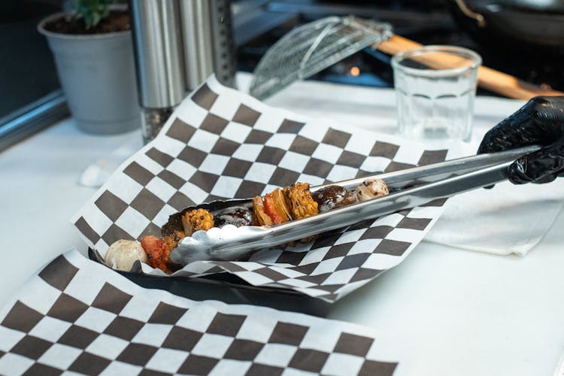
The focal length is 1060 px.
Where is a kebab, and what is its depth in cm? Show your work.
Position in the image: (238, 217)
Edges: (104, 258), (382, 181)
Size in the image = √((382 − 104)² + (258 − 181)²) = 288 px
Actual size ≈ 21.9 cm
Distance from the camera = focal length × actual size ÷ size in the image = 1060 × 21.9 ÷ 288 = 80.6 cm
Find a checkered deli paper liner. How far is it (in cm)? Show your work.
Position in the image: (255, 166)
Edges: (116, 172), (441, 211)
Size in the image = √((441 − 116)² + (211 − 172)²) = 327 px
Actual size ≈ 27.3 cm
Distance from the camera = focal length × actual size ÷ size in the image = 1060 × 27.3 ÷ 327 = 88.5 cm
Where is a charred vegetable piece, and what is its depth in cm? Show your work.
Position in the image: (235, 216)
Edges: (213, 217), (256, 216)
Size in the image = √((256 − 213)² + (217 − 216)²) = 43 px
Actual size ≈ 3.2 cm
Distance from the camera = focal length × actual size ÷ size in the image = 1060 × 3.2 ÷ 43 = 78.9 cm
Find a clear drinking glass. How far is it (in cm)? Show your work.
Position in the image: (435, 92)
Edges: (432, 138), (438, 46)
Size in the image = √((438 − 432)² + (138 − 46)²) = 92 px
Actual size ≈ 9.0 cm
Distance from the camera = focal length × actual size ÷ size in the image = 1060 × 9.0 ÷ 92 = 103.7 cm
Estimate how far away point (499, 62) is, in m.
1.198
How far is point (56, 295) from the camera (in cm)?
74.9
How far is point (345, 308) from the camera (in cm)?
77.0
